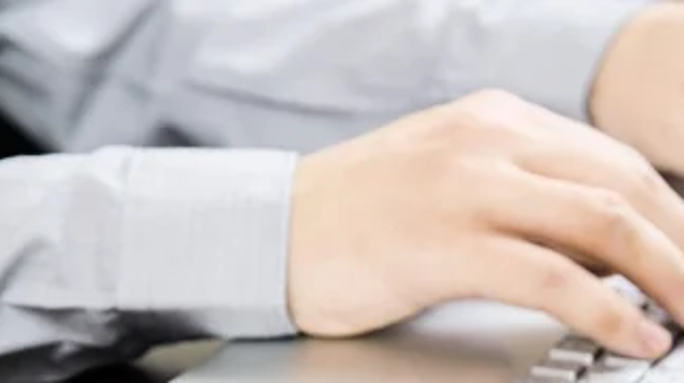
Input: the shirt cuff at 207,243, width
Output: 6.3 centimetres
